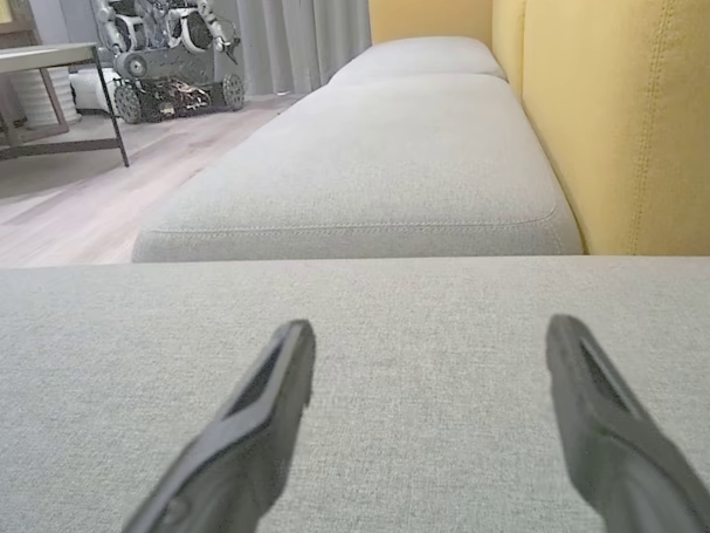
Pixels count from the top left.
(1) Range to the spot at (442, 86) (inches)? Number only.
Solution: 52.3
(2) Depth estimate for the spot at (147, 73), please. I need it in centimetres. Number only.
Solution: 336.1
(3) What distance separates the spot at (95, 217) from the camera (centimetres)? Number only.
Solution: 188.8
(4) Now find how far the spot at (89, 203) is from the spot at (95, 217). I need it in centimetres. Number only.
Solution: 17.8
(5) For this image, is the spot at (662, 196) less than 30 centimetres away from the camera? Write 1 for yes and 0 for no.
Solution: 0
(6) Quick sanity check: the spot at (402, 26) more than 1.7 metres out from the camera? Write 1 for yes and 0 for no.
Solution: 1
